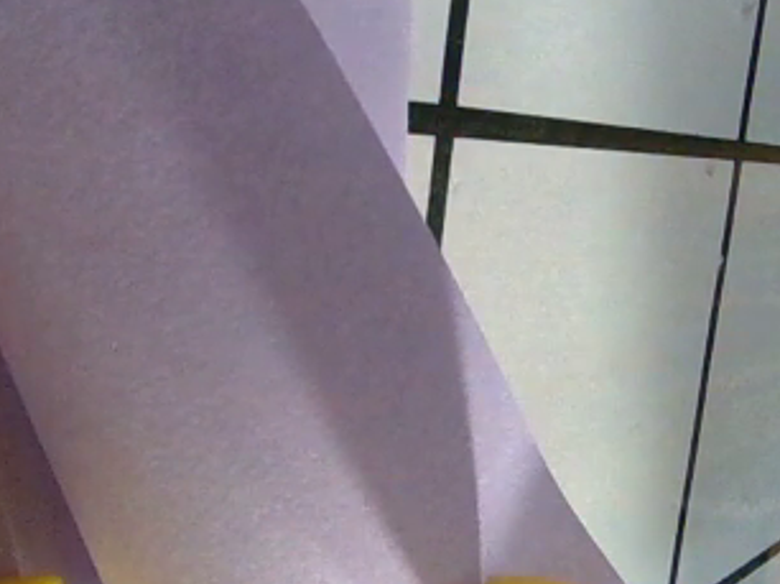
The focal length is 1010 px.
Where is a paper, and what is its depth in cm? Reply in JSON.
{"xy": [291, 452], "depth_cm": 8.2}
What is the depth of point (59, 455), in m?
0.084
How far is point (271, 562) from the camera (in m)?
0.085
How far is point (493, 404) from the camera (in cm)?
8.9
